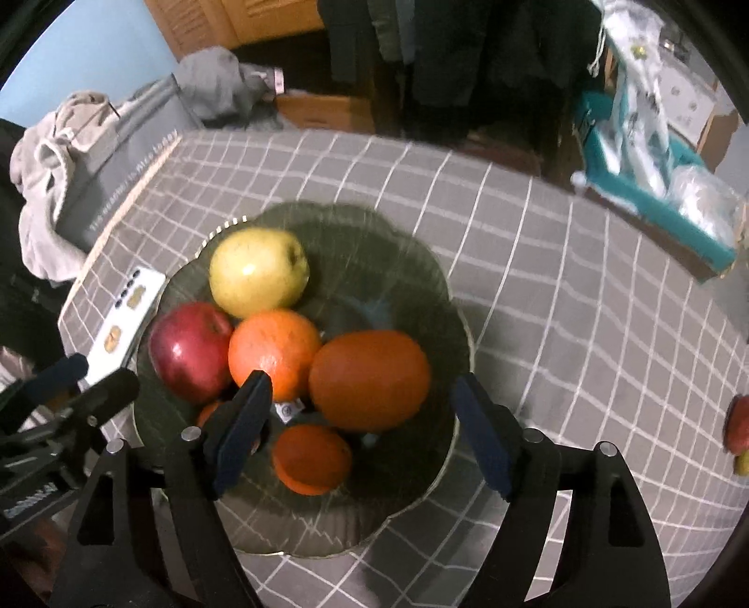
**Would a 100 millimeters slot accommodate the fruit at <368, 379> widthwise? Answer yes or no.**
yes

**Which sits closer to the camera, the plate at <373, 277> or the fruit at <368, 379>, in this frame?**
The fruit, it seems.

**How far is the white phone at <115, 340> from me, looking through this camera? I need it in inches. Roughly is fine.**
About 9 inches.

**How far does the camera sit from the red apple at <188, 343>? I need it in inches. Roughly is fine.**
About 6 inches from the camera.

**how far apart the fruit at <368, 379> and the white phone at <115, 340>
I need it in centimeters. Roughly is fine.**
It comes to 29 centimeters.

